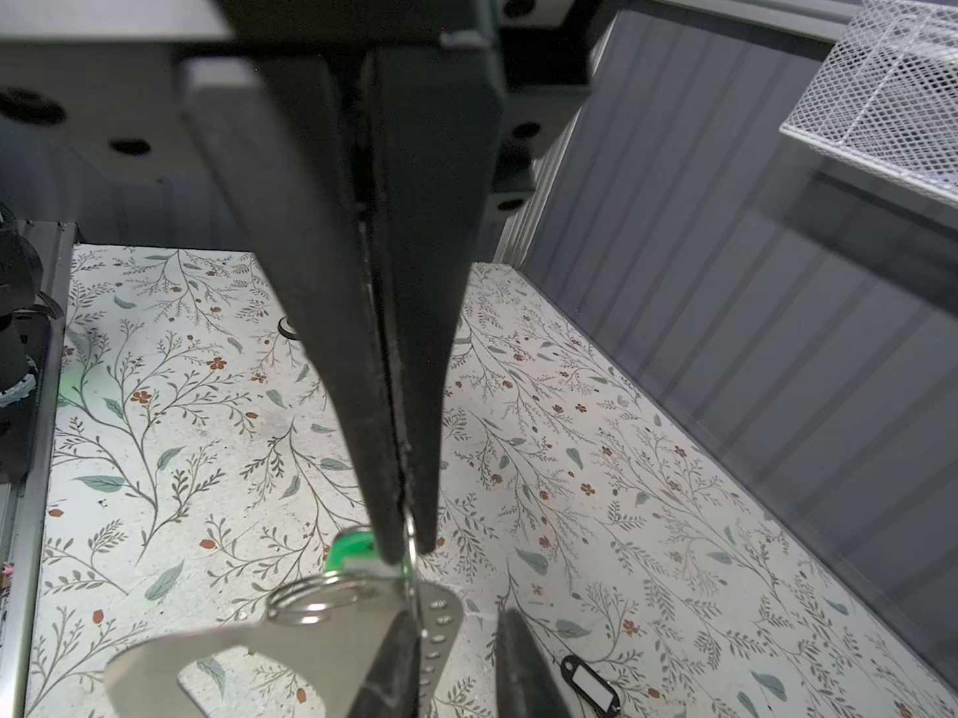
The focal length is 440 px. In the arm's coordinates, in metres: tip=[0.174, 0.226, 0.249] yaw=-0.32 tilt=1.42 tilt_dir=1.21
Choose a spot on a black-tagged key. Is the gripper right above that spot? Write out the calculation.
Black-tagged key: pixel (590, 686)
Going straight down, the gripper lands: below the picture
Gap right in the picture ≈ 0.181 m
Gap up in the picture ≈ 0.099 m
Picture right, in the arm's axes = (cos(yaw), sin(yaw)) = (cos(-0.32), sin(-0.32)) = (0.949, -0.315)
Picture up, in the arm's axes = (-sin(yaw), cos(yaw)) = (0.315, 0.949)
Move = gap right · picture right + gap up · picture up = 0.181 · (0.949, -0.315) + 0.099 · (0.315, 0.949) = (0.203, 0.037) m
New position = tip + move = (0.174, 0.226) + (0.203, 0.037) = (0.377, 0.263) m
Distance to move = √(0.203² + 0.037²) = 0.206 m
Lined up (within 0.02 m)? 0.206 ≥ 0.02, so no
